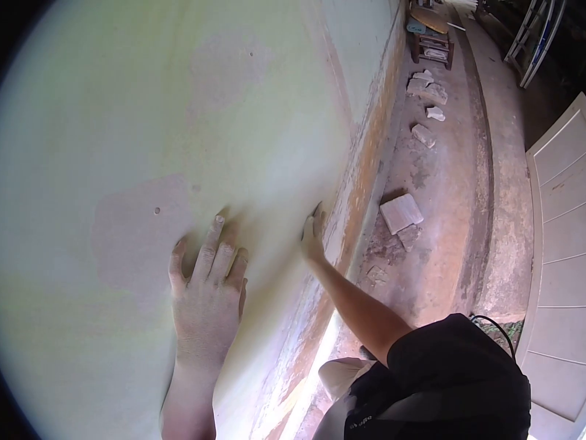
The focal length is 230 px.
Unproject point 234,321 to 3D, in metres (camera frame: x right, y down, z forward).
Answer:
(-0.073, 0.120, 0.245)

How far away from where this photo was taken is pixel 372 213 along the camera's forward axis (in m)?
1.421

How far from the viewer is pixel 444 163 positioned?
1.369 metres

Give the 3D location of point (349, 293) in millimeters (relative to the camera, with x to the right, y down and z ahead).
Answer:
(116, 154, 446)

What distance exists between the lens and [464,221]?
119.2 cm

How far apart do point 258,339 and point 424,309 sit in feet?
3.749

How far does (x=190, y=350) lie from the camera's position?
203mm

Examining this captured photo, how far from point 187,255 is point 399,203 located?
132.0 centimetres

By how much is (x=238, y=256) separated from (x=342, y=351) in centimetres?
127.4

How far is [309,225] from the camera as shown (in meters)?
0.544

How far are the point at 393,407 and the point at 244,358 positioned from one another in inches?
13.76

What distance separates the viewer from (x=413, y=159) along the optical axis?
1.445 meters

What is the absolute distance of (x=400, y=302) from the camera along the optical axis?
47.53 inches

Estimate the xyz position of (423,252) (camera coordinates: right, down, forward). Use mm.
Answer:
(814, 200, 1227)

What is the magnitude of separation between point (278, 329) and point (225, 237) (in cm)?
40.8

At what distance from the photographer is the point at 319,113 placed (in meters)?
0.463

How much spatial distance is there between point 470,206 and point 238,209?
1608mm

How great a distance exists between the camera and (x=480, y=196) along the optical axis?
4.050ft
